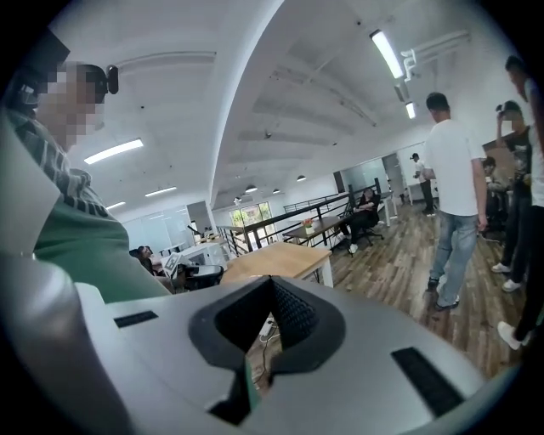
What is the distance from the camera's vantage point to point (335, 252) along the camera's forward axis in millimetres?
2367

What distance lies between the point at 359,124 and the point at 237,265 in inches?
239.85

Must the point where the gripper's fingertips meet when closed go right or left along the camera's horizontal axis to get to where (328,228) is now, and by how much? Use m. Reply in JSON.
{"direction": "right", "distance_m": 0.748}

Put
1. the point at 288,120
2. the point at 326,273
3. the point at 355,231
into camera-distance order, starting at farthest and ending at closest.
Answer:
the point at 288,120 → the point at 355,231 → the point at 326,273

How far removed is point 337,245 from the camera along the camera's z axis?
257.5 centimetres

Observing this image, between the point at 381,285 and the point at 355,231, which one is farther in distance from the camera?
the point at 355,231

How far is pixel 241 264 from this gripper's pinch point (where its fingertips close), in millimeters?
1117

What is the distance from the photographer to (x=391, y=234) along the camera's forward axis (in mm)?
2120

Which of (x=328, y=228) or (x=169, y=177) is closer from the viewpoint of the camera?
(x=328, y=228)

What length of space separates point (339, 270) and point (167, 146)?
503.3 centimetres

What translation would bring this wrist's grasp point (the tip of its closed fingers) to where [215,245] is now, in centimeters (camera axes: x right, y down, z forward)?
(-46.2, 18.6, 88.7)

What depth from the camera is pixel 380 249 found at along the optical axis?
1833 millimetres

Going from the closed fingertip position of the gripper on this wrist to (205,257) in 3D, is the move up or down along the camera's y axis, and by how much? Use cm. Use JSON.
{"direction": "down", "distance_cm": 27.8}

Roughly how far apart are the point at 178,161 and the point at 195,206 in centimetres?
238.7

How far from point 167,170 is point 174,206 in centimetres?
173.1

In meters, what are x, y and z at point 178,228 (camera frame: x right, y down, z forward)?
(-4.154, 0.536, 4.967)

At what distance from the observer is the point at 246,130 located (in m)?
3.346

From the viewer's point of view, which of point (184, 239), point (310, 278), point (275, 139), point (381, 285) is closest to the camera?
point (381, 285)

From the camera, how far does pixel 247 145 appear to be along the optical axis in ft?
13.722

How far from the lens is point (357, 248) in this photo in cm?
218.8

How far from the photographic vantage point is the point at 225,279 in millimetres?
884

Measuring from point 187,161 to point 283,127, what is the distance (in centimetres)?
356.4

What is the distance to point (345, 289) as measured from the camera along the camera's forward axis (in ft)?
4.355

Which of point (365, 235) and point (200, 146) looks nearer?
point (365, 235)

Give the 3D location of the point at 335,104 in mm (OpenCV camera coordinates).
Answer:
(1746, -3096, 2697)

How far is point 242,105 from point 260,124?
2.771m

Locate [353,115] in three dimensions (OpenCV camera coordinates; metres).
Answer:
(2.697, -3.354, 3.228)
